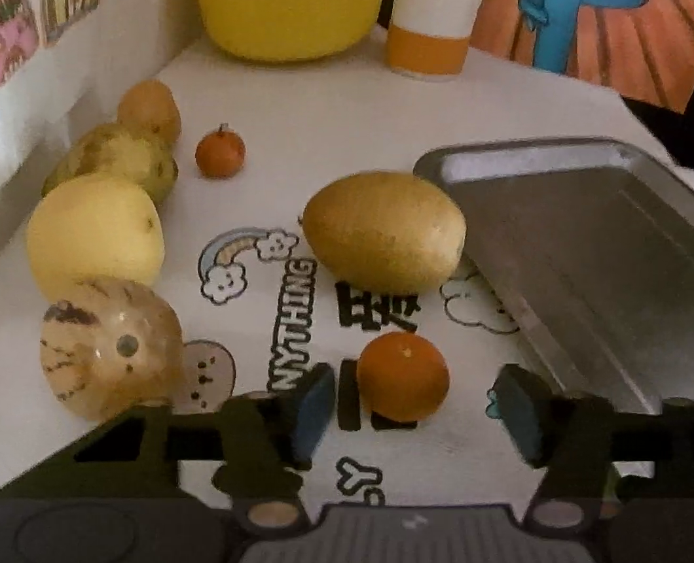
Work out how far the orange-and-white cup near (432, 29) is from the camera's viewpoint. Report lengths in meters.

Approximately 0.380 m.

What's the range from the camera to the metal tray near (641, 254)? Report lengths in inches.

The metal tray near (641, 254) sits about 9.8 in away.

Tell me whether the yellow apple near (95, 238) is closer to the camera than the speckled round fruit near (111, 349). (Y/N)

N

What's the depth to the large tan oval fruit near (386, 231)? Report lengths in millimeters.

That's 183 mm.

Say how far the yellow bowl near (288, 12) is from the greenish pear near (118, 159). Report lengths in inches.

Somewhere around 8.8 in.

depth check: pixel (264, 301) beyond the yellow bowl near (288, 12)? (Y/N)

N

